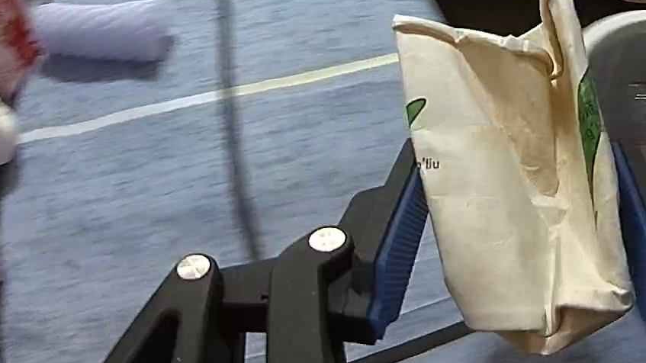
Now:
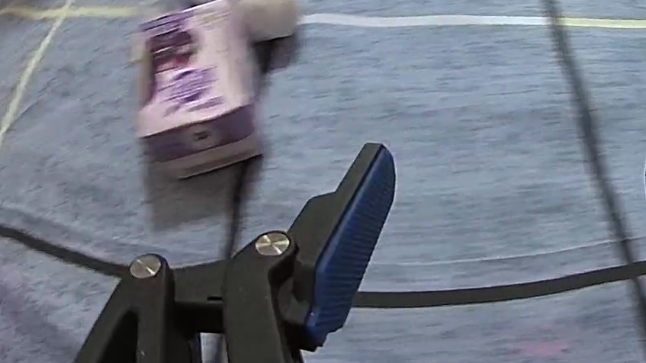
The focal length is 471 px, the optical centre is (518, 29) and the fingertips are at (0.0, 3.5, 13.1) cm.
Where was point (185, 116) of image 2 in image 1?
out of view
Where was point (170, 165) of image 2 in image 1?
out of view
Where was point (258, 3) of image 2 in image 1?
out of view
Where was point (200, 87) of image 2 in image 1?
out of view
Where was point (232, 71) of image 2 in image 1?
out of view
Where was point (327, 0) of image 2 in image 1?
[42, 113]
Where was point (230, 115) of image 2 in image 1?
out of view
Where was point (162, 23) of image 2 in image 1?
out of view
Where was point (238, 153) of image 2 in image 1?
out of view
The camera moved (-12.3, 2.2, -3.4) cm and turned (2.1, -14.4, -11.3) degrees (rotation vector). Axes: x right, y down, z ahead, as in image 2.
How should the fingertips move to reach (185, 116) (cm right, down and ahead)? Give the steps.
Same point in image 1: out of view, so can't triangulate
Depth ≈ 14.5 cm
Right of the camera ≈ -12.7 cm
Down from the camera ≈ 3.4 cm
Offset = (right, down, depth) - fingertips = (-12.7, 3.4, 14.5) - (0.0, 3.5, 13.1) = (-12.7, -0.1, 1.4) cm
Between the fingers? no
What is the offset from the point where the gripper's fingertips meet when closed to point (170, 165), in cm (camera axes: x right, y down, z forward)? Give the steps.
Same point in image 1: out of view, so can't triangulate
Depth ≈ 14.6 cm
Right of the camera ≈ -14.1 cm
Down from the camera ≈ 5.5 cm
Offset = (right, down, depth) - fingertips = (-14.1, 5.5, 14.6) - (0.0, 3.5, 13.1) = (-14.1, 2.0, 1.5) cm
Between the fingers? no
